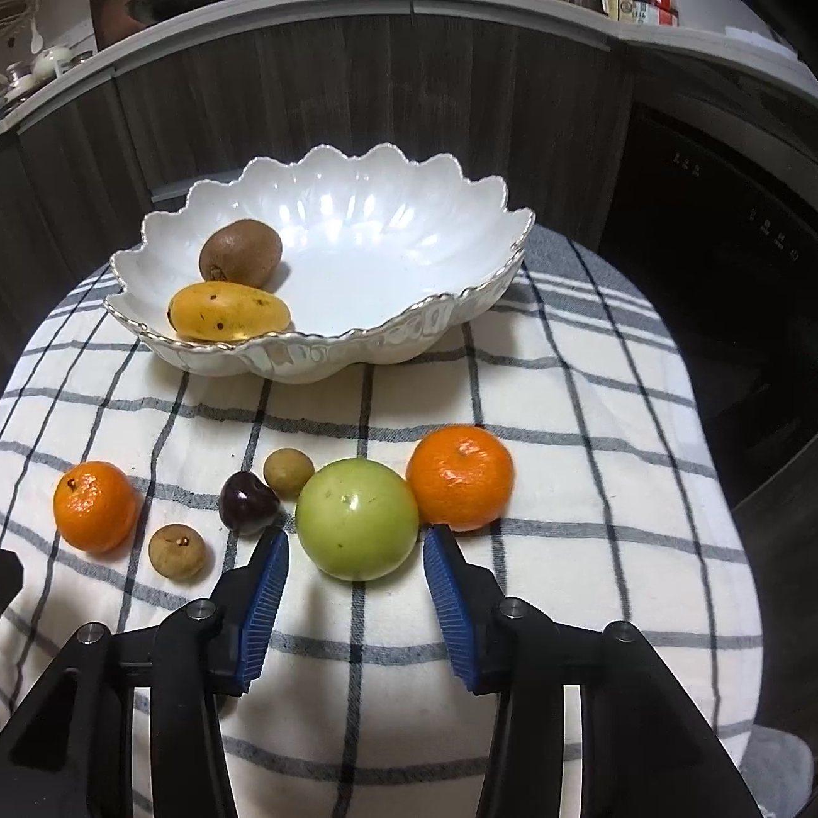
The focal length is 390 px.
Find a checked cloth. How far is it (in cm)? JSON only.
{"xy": [357, 720], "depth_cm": 12.3}
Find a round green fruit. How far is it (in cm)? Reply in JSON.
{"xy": [357, 515], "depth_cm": 12.9}
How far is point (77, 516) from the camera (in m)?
0.146
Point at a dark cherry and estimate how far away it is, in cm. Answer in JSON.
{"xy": [249, 504], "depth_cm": 16.1}
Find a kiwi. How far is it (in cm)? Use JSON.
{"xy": [242, 251], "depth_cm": 23.4}
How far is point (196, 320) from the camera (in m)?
0.204
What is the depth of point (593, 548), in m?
0.153
